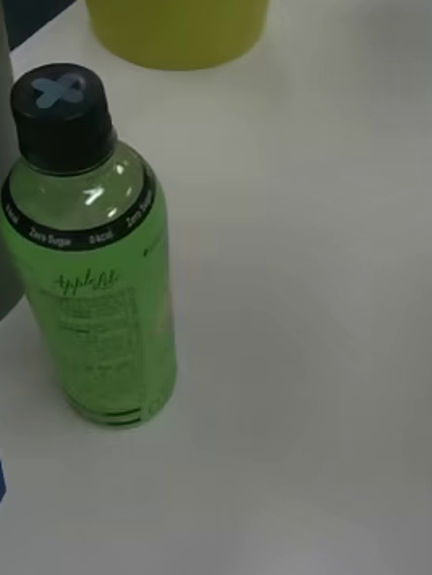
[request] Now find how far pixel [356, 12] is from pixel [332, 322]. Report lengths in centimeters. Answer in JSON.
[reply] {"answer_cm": 35.0}
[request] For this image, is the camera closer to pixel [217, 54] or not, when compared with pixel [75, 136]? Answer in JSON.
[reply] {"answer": false}
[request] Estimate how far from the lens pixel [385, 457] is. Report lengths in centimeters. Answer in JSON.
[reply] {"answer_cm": 34.6}
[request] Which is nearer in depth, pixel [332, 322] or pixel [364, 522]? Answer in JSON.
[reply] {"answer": "pixel [364, 522]"}
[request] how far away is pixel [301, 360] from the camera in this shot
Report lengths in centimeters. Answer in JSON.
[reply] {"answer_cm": 38.0}
